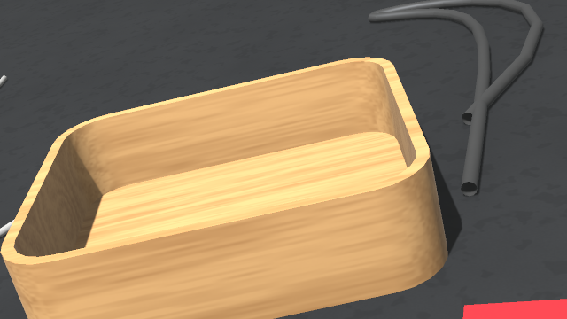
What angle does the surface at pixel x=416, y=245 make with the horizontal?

90 deg

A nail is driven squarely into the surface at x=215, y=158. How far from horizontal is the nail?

0 deg

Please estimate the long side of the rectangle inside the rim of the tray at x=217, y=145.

0.131 m

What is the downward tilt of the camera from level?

24 deg

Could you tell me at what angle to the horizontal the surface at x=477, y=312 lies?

0 deg

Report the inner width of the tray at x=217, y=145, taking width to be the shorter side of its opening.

0.114 m

